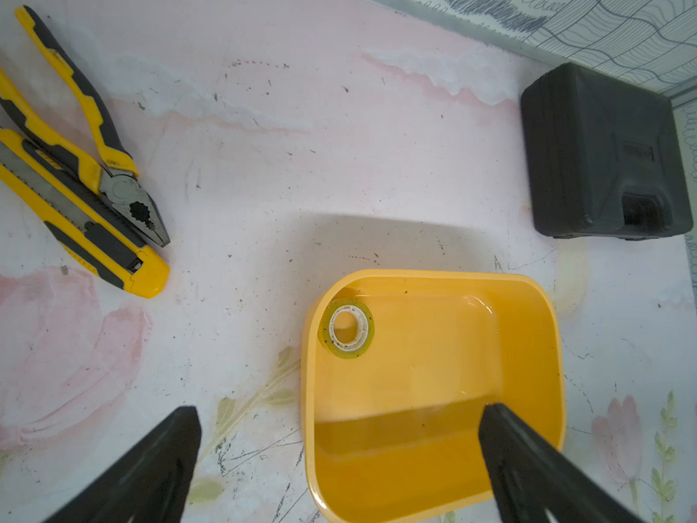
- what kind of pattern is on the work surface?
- Faded pink flowers with green leaves
- Can you see whether the black hard case seen at (604, 154) or the storage box seen at (555, 362) is farther from the camera?
- the black hard case
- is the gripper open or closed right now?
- Open, jaws wide apart
- Depth estimate for the utility knife seen at (57, 200), please. A rough figure will do.
- around 0.19 m
- What's the 3D distance the utility knife seen at (57, 200) to the storage box seen at (555, 362)? A rough figure will do.
- around 0.42 m
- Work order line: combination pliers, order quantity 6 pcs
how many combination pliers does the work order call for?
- The work order calls for 6 pcs of combination pliers.
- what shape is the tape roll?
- The tape roll is ring-shaped with a round hole in the middle.
